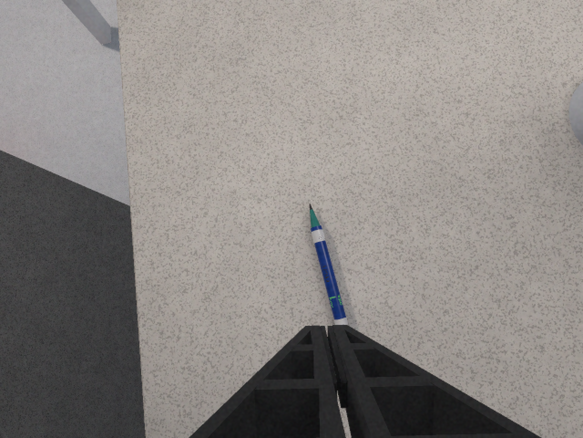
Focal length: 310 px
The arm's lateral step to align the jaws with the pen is 14 mm right.
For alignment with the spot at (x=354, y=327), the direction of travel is right.
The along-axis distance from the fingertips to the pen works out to 124 mm.
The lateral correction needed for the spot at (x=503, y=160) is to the right.
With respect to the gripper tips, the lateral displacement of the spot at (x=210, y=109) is 86 mm left.
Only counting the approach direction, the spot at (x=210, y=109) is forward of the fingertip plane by 189 mm.
